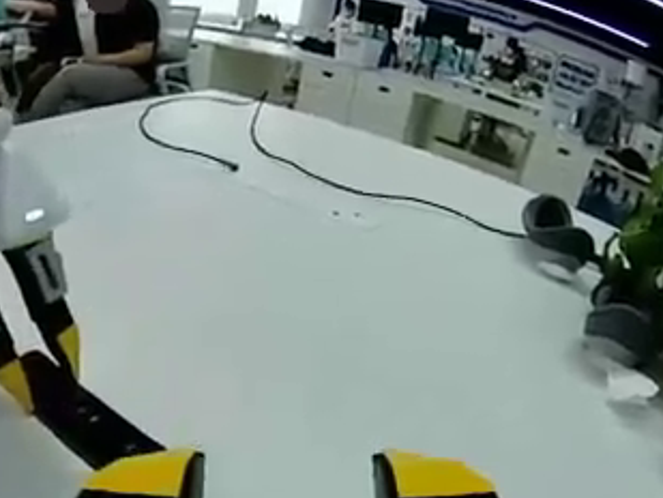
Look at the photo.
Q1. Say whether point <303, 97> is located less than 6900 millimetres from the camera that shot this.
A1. yes

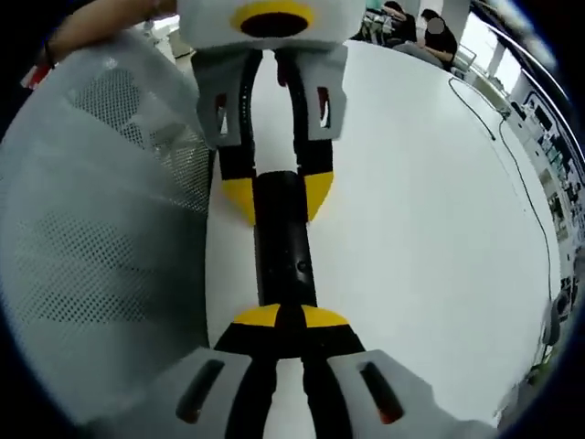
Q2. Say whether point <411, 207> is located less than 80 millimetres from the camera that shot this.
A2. no

